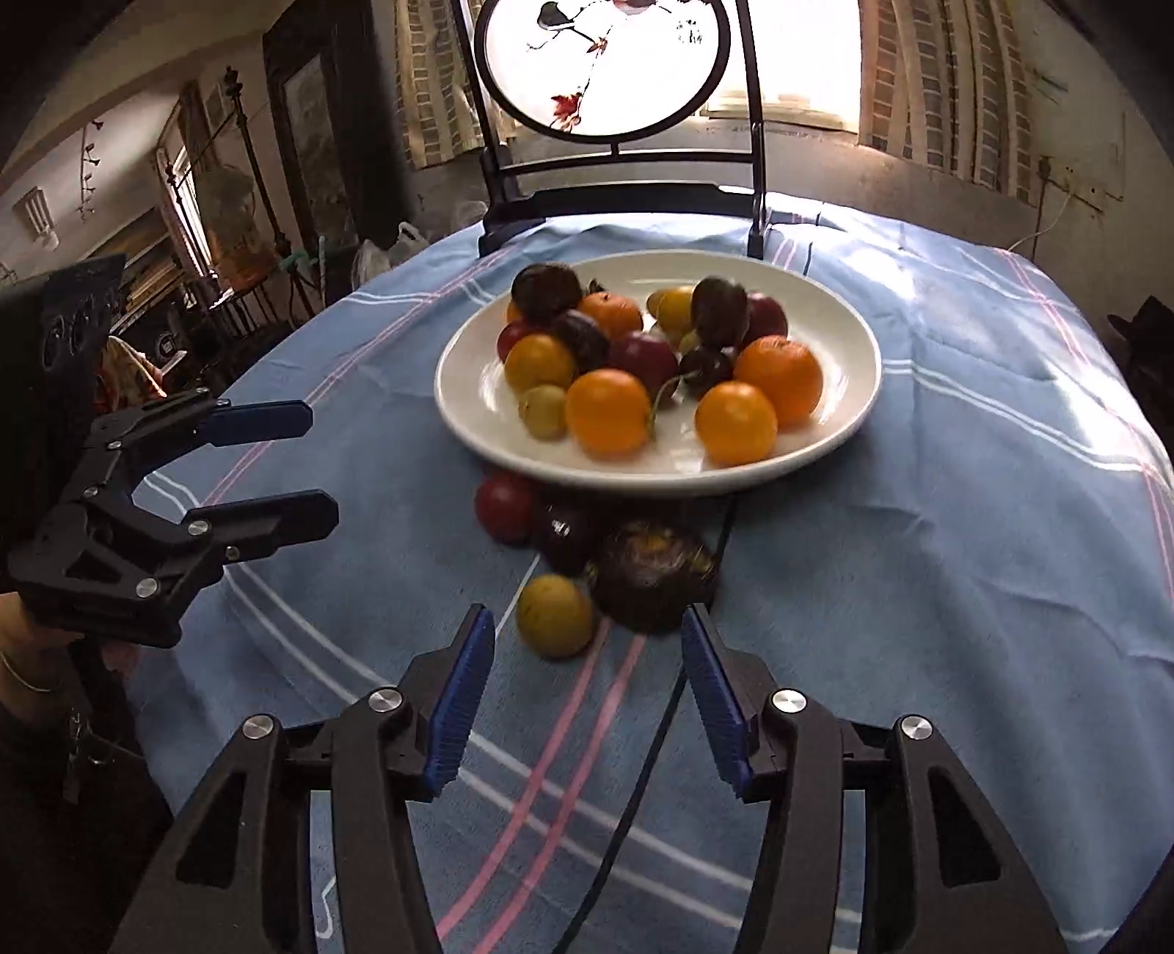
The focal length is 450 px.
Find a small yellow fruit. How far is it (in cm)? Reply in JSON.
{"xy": [556, 621], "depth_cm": 14.5}
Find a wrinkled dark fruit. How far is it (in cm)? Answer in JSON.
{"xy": [544, 289], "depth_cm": 24.8}
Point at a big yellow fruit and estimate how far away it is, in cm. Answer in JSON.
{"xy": [540, 359], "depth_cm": 23.0}
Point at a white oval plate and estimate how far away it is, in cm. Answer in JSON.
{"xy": [475, 398], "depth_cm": 24.9}
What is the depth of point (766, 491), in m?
0.190
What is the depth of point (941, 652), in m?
0.121
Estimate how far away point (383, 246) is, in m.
1.359
